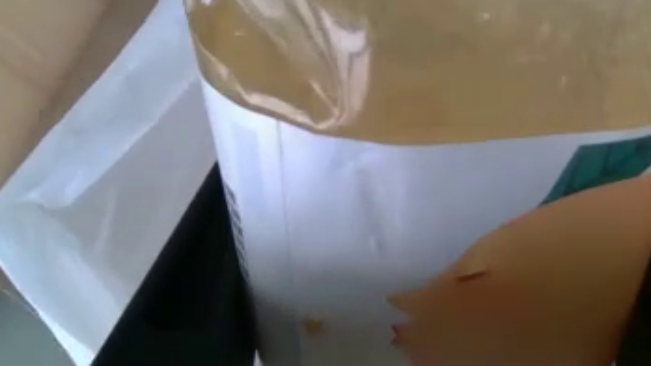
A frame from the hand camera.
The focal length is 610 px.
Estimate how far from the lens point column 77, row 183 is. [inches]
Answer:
9.5
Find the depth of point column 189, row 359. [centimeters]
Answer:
7.7
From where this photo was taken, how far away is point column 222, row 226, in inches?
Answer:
3.8
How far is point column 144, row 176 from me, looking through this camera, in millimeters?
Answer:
260
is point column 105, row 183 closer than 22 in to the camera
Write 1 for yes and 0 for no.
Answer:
1
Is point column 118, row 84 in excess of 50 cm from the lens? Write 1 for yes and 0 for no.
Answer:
0
